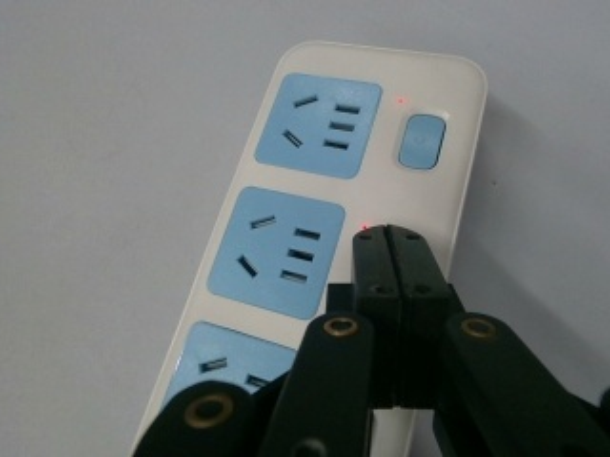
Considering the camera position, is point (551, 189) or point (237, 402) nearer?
point (237, 402)

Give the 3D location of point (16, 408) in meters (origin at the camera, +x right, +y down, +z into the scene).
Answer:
(-0.106, 0.066, 0.162)

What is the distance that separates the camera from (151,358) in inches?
6.04

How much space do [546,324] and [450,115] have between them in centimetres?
7.1

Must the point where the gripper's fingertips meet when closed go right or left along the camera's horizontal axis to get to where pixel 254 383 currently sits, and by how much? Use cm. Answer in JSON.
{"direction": "left", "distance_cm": 3.2}

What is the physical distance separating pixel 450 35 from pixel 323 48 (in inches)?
2.31

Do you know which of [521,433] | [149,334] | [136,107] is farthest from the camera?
[136,107]

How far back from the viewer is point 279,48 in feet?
0.592

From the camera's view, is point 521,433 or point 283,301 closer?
point 521,433

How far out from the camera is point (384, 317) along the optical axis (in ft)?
0.238

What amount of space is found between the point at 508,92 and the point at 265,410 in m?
0.141

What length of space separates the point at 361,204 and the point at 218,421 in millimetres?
75

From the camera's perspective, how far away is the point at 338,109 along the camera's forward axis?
5.07 inches

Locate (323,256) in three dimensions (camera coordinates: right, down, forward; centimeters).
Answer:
(0.5, 0.8, 11.5)

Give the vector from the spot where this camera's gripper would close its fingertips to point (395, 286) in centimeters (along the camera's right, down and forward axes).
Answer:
(-0.3, 0.4, -3.7)

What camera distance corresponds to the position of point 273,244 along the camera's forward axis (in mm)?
120

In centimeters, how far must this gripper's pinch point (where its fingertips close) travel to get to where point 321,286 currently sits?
1.7

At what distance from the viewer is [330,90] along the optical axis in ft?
0.432

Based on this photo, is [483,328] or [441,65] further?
[441,65]

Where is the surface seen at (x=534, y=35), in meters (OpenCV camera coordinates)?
(0.088, -0.074, 0.150)

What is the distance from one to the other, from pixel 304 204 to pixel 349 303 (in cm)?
4.4

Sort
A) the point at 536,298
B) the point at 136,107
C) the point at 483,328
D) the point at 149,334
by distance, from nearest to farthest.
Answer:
the point at 483,328 → the point at 536,298 → the point at 149,334 → the point at 136,107

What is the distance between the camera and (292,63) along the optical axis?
0.140m

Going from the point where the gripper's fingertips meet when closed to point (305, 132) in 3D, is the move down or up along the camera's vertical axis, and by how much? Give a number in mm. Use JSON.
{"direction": "up", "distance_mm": 36}

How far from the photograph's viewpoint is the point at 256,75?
179 mm

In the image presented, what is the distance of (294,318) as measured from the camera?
112 mm

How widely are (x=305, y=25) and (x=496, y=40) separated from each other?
0.262 ft
